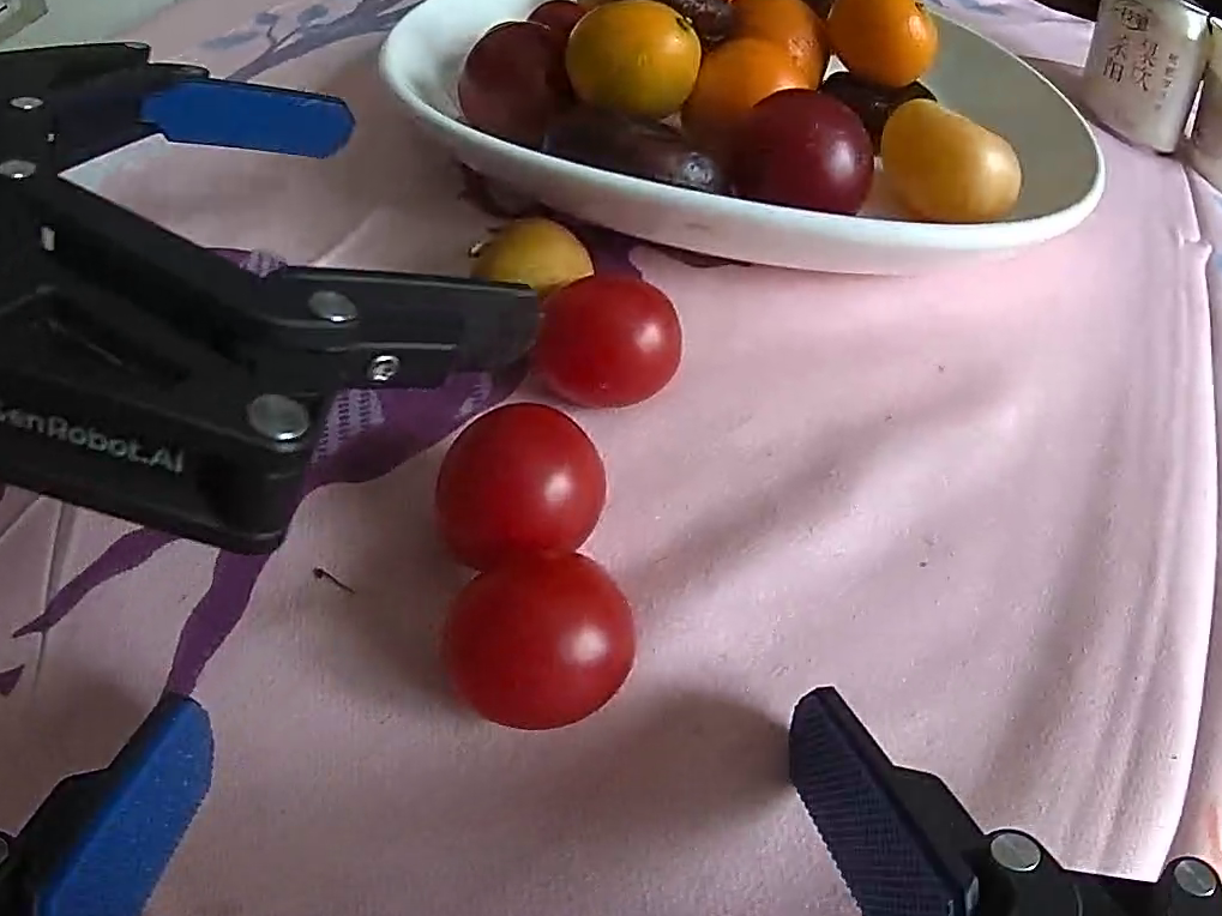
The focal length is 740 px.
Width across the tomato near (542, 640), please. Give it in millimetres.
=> 30 mm
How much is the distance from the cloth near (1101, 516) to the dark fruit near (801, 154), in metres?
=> 0.111 m
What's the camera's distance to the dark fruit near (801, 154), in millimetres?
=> 153 mm
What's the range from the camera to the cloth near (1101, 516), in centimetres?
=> 12.9 cm
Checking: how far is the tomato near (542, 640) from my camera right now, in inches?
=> 4.1 in
